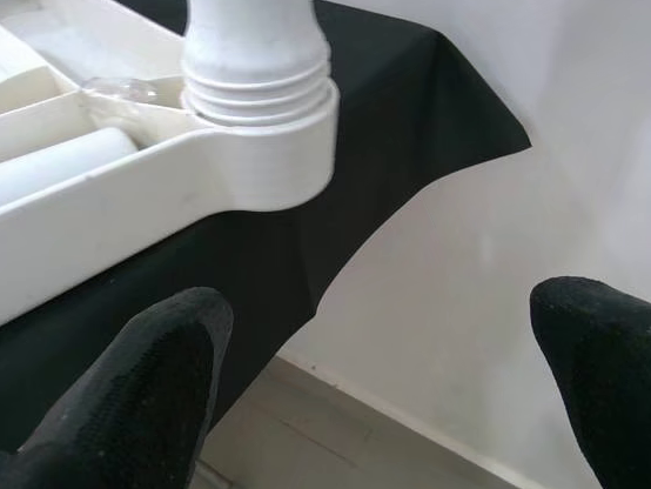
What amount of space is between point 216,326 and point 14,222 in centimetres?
9.6

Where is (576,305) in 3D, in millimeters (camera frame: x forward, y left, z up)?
(85, -46, -11)

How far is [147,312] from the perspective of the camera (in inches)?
3.38

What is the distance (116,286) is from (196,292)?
0.382 feet

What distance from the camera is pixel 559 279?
0.097 m

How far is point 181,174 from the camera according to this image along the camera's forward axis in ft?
0.627

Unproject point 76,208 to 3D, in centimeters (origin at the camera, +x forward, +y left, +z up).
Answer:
(16.8, 8.4, 1.2)

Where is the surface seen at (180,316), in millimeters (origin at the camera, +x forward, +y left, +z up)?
(83, 25, -12)

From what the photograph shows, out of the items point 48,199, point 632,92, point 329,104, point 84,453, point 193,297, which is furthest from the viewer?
point 632,92

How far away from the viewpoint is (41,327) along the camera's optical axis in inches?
7.23

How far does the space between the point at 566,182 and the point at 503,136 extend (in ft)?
0.237

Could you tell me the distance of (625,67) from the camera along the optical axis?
0.338 m

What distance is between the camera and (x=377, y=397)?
87.1 cm

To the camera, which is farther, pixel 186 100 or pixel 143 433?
pixel 186 100

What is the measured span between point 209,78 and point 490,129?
29.3 cm

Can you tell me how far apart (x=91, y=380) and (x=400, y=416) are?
86.8 centimetres

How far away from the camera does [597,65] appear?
348mm

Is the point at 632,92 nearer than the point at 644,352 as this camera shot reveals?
No

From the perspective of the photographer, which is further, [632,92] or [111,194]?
[632,92]

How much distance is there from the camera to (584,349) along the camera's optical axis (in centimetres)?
8.1

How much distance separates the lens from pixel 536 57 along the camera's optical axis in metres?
0.366

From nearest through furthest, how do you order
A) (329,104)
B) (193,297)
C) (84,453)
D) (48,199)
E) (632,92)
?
(84,453) < (193,297) < (48,199) < (329,104) < (632,92)
